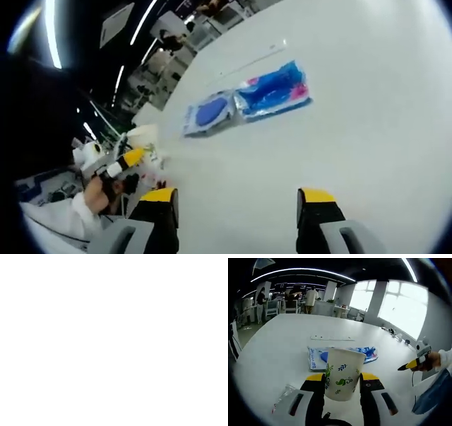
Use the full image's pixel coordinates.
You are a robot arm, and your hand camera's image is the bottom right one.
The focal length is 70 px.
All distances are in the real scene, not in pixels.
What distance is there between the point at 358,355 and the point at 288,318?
0.734 meters

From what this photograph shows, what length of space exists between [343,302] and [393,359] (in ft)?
17.814

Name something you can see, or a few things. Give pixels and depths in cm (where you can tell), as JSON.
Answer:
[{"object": "clear plastic bag", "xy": [284, 395]}, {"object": "white table", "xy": [273, 352]}, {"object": "blue crinkled wrapper", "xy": [370, 353], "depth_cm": 37.7}, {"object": "white paper cup", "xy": [343, 372], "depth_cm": 8.6}, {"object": "long white power strip", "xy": [332, 338], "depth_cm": 44.4}]

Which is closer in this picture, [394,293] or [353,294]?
[394,293]

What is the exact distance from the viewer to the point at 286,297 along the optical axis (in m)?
1.387

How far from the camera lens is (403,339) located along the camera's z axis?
163.7 centimetres

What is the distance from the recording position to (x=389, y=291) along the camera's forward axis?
187.6 centimetres

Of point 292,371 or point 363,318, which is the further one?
point 363,318

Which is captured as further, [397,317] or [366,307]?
[366,307]

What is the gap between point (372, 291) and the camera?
2.621 m

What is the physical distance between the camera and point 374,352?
0.400 m

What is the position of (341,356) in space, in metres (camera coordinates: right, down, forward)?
(-0.001, 0.019, 0.089)

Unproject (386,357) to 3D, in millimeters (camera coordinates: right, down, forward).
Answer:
(289, 107, 416)

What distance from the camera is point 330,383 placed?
0.090m

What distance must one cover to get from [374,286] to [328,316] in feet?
10.555

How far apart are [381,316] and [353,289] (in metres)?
2.891

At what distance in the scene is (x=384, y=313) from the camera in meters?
2.273

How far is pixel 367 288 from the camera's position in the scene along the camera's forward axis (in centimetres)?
288.8
